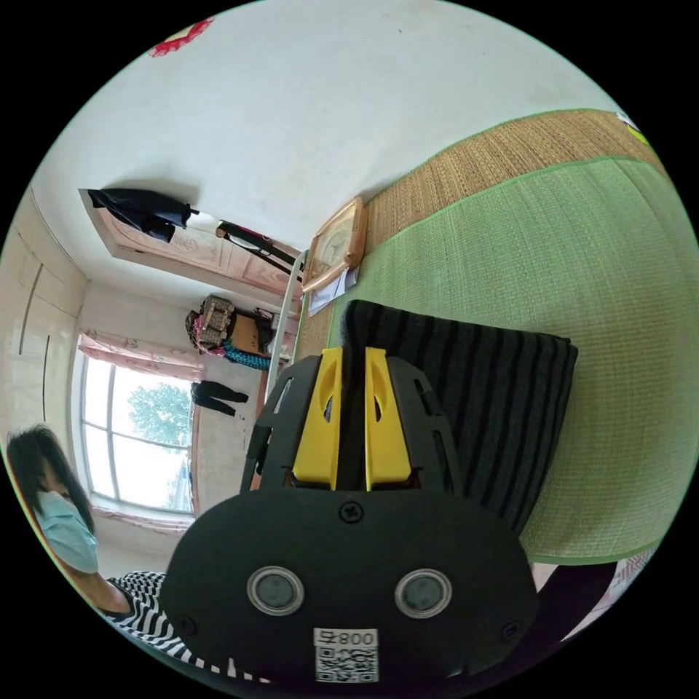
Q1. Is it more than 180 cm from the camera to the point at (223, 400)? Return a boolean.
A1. true

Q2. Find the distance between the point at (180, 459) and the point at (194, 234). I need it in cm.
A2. 338

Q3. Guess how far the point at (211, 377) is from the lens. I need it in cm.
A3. 277

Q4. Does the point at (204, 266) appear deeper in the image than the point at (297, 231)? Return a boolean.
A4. true

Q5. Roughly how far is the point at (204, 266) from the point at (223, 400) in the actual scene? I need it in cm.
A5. 207

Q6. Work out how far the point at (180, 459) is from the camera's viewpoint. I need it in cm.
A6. 243

